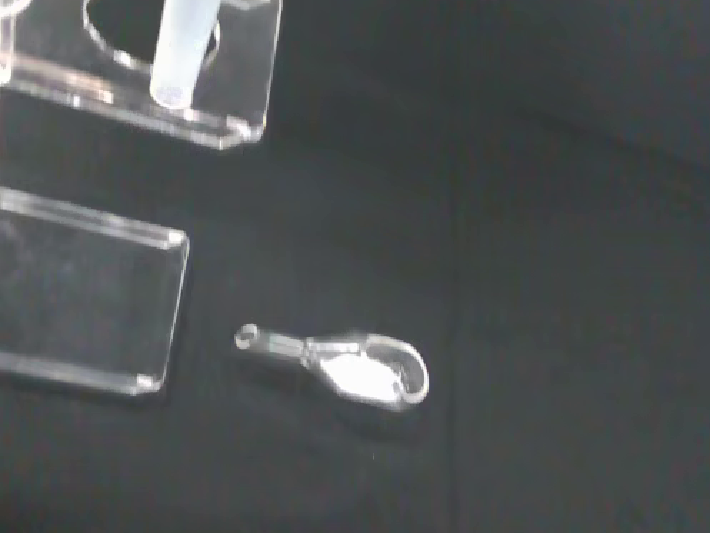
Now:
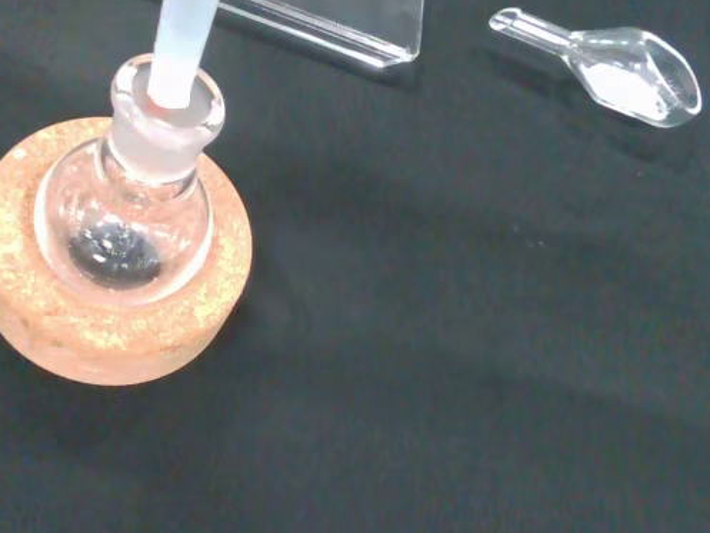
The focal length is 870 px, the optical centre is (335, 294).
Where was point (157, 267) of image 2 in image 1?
out of view
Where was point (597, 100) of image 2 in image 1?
[337, 392]
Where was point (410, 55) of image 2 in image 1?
[157, 381]
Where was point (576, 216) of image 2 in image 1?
[307, 506]
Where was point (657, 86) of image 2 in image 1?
[387, 374]
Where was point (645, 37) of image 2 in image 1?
[370, 340]
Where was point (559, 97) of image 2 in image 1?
[301, 393]
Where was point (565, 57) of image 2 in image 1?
[303, 362]
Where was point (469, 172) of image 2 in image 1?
[208, 480]
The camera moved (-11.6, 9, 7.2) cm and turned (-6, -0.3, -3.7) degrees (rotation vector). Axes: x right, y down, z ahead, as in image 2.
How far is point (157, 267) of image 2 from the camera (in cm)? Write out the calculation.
In image 1: out of view, so can't triangulate
Depth: about 24.8 cm
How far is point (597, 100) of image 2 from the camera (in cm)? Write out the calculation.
In image 1: (337, 392)
Lens distortion: small
Without the rotation = (337, 392) rotated by (6, 0.3, 3.7) degrees = (338, 301)
Parallax in x = 338 - 597 = -259 px
Pixels from centre = 338 - 335 = 3 px
Depth = (focal length * move right - pixels from centre * move ahead) / parallax = (870 * (-11.6) - 3 * 7.2) / (-259) = (-10092 - 21.6) / (-259) = -10113.6 / (-259) = 39.0 cm
